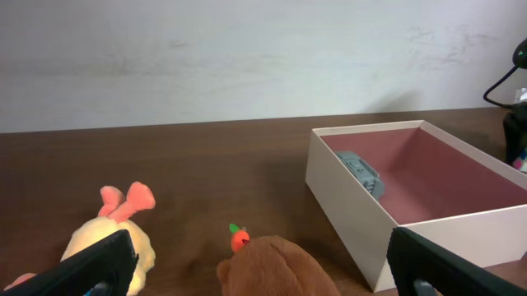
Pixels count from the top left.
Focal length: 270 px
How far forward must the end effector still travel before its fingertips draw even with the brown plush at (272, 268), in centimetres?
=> ~6.1 centimetres
